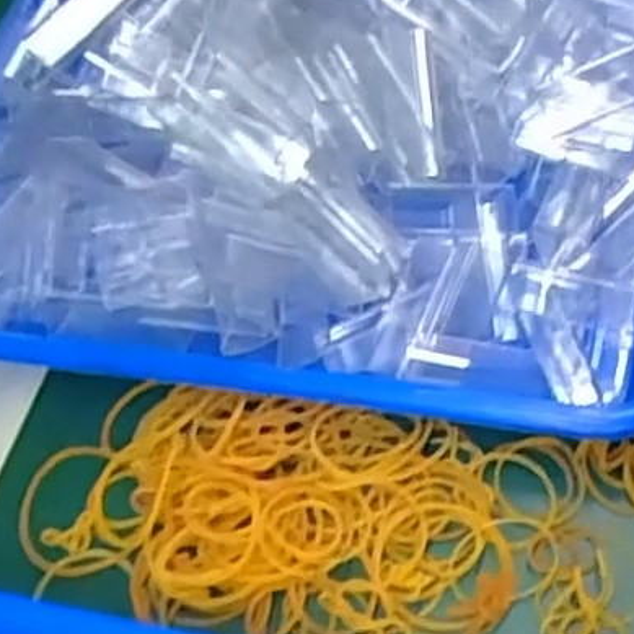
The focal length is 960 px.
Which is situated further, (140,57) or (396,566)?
(140,57)

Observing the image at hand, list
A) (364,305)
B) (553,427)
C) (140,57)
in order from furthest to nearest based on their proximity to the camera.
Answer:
(140,57) → (364,305) → (553,427)

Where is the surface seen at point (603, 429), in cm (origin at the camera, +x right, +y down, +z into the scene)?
(9.4, 3.7, 30.4)

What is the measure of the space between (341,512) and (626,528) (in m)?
0.099

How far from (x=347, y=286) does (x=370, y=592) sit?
0.111 meters

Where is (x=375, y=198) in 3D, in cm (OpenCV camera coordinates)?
(2.3, -4.5, 37.1)

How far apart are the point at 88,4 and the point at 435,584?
0.293 meters

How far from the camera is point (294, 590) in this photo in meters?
0.315

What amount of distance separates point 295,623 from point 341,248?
0.138 m

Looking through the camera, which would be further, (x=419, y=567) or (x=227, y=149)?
(x=227, y=149)

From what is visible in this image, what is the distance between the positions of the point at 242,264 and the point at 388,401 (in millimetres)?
76

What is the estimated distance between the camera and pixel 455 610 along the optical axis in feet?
0.999

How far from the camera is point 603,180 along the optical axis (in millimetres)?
365

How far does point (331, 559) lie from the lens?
315 millimetres

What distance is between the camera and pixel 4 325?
40.1cm

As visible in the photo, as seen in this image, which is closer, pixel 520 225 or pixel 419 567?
pixel 419 567

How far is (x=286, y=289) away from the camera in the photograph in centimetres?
35.6

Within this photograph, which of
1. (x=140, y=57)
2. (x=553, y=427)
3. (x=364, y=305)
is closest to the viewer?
(x=553, y=427)

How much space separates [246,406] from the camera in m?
0.355

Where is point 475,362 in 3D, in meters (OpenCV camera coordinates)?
(0.057, 0.016, 0.337)

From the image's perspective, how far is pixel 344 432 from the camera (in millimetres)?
346

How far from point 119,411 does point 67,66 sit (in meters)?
0.167

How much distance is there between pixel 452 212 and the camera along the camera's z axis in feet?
1.216
